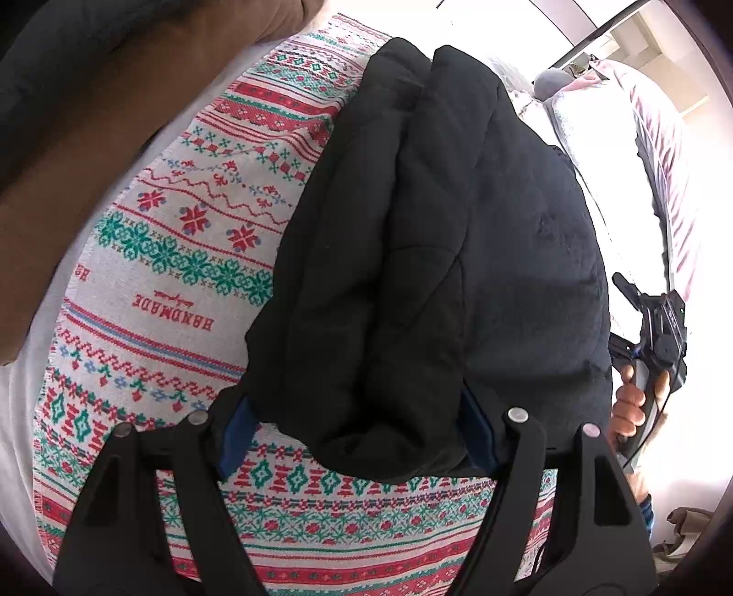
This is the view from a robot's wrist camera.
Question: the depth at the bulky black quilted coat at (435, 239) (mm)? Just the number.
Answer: 97

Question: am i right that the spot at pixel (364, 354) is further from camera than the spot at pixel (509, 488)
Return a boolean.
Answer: True

